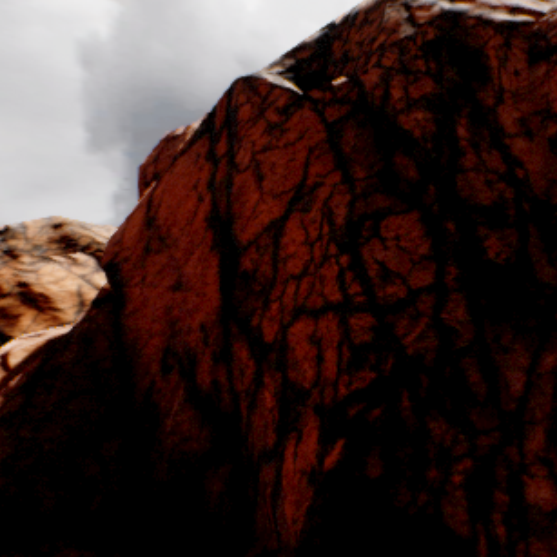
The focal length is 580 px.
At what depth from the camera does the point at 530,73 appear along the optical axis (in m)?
10.9

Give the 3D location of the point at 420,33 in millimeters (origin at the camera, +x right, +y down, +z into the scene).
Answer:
(2904, -4938, 11841)

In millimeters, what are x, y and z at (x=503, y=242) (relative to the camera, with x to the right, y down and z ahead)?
(3803, -606, 9429)

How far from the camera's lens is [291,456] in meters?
9.01

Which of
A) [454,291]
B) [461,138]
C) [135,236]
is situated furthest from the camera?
[135,236]

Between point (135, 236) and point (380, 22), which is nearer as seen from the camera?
point (380, 22)

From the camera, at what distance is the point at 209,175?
13831mm

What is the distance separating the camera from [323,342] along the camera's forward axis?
9.28 metres

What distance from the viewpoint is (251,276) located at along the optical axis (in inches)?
450

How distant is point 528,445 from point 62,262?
37.3 m

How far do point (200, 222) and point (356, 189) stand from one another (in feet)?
14.1

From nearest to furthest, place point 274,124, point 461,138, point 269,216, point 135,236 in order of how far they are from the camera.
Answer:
point 461,138, point 269,216, point 274,124, point 135,236

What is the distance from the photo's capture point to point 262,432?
9.83 m

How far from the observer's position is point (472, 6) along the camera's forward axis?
1206cm

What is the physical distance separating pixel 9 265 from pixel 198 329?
30.3 m

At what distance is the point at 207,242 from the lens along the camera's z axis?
1304cm

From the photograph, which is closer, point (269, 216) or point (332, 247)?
point (332, 247)

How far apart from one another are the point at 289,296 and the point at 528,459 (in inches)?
189

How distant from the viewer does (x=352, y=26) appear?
14.3m

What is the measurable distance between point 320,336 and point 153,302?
593 centimetres

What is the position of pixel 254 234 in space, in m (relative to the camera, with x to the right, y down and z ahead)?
(-0.41, -0.82, 11.67)

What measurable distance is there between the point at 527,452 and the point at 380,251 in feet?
12.9
